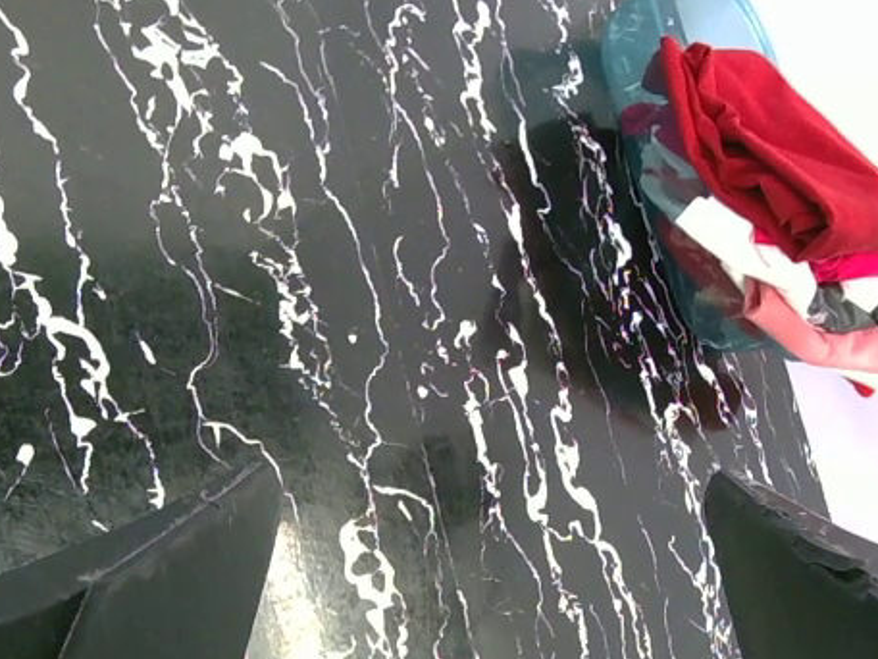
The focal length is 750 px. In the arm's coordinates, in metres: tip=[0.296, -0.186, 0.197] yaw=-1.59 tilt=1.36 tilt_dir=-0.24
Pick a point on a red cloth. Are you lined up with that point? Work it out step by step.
Red cloth: pixel (765, 151)
Spot straight below the gripper: (126, 578)
Offset right in the picture ≈ 0.310 m
Offset up in the picture ≈ 0.307 m
Picture right, in the arm's axes = (cos(yaw), sin(yaw)) = (cos(-1.59), sin(-1.59)) = (-0.019, -1.000)
Picture up, in the arm's axes = (-sin(yaw), cos(yaw)) = (1.000, -0.019)
Move = offset right · picture right + offset up · picture up = 0.310 · (-0.019, -1.000) + 0.307 · (1.000, -0.019) = (0.301, -0.316) m
Goal = tip + move = (0.296, -0.186) + (0.301, -0.316) = (0.597, -0.502) m
Length of the move = √(0.301² + (-0.316)²) = 0.436 m
Lined up (within 0.02 m)? 0.436 ≥ 0.02, so no
